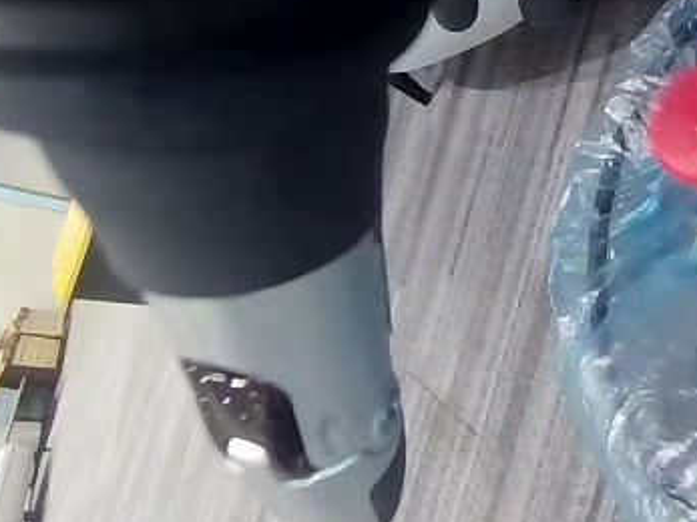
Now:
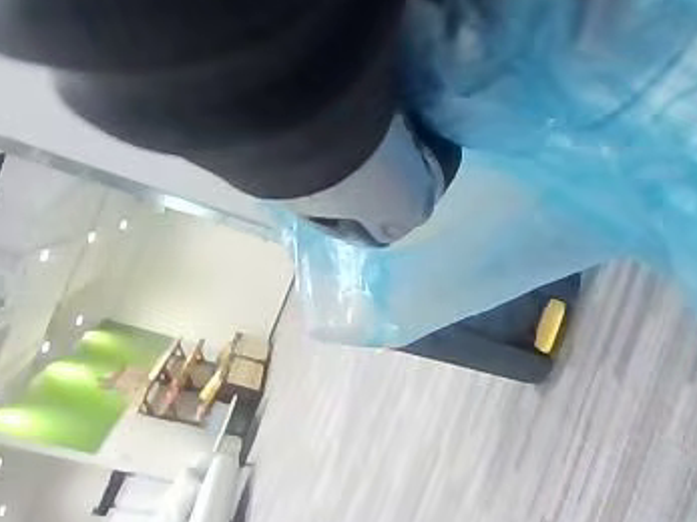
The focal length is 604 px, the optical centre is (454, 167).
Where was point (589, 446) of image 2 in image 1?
hidden
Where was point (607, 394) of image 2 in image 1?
hidden
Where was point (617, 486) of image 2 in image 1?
hidden
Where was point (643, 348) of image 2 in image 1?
hidden
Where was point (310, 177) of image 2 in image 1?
on the gripper
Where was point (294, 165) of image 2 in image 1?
on the gripper
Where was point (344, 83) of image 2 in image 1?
on the gripper
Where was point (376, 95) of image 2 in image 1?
on the gripper
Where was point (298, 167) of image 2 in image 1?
on the gripper
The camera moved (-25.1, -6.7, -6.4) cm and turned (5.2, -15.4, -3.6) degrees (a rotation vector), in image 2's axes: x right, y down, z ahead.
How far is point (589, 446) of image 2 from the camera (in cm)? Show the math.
In image 1: hidden, so can't triangulate
Depth ~ 111.2 cm
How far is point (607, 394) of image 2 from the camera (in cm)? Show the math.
In image 1: hidden, so can't triangulate
Depth ~ 112.2 cm
